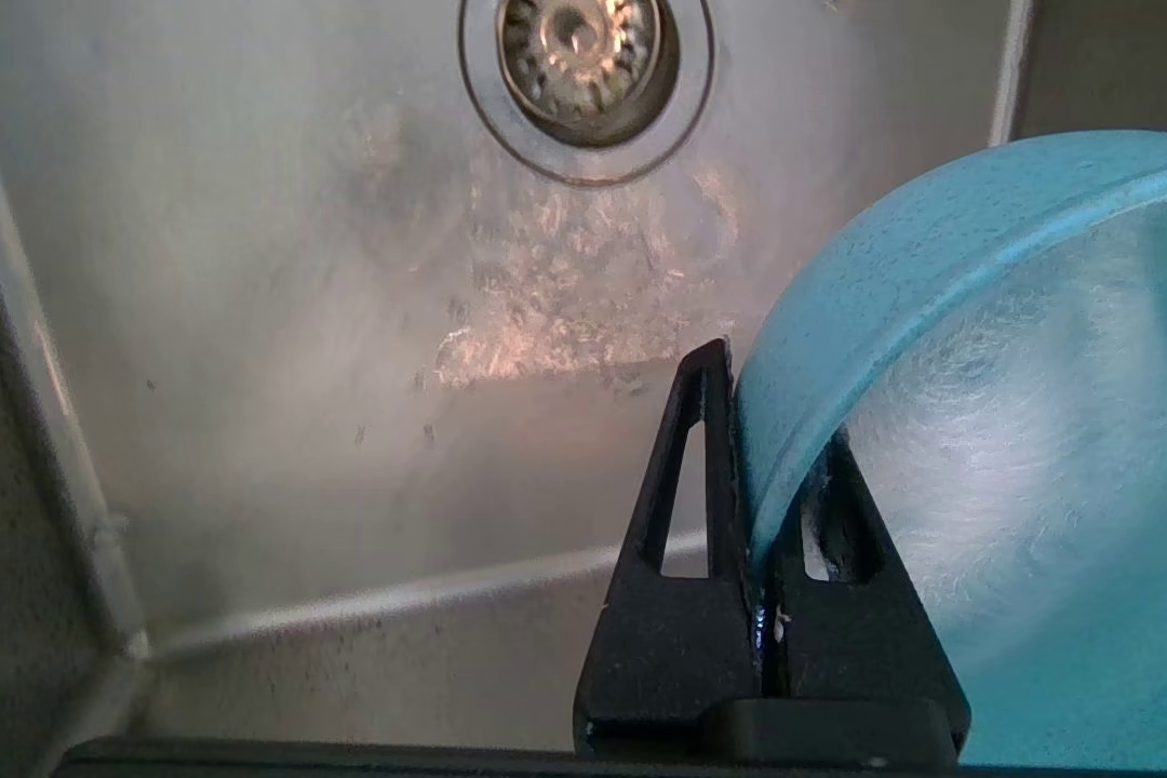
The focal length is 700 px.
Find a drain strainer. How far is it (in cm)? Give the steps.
Location: (586, 68)
Opposite edges: (469, 91), (707, 91)
Apparent size = 707 - 469 = 238 px
Physical size ≈ 11.3 cm
Depth = focal length · physical size / apparent size = 700 · 11.3 / 238 = 33.2 cm
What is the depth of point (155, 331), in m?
0.301
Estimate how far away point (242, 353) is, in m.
0.314
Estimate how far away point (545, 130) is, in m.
0.328
